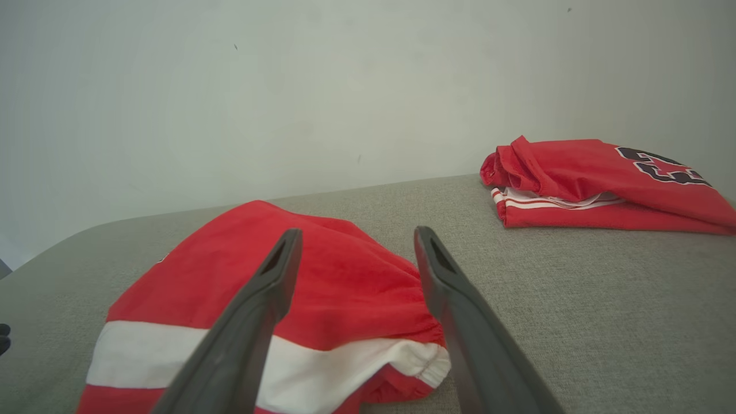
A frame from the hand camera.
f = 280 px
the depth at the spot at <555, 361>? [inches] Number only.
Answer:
6.4
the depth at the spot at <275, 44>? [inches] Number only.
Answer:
19.0
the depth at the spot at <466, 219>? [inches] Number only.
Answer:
11.6
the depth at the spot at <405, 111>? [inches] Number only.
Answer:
20.5
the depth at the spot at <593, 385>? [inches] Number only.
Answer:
5.8
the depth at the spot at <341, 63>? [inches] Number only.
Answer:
19.3
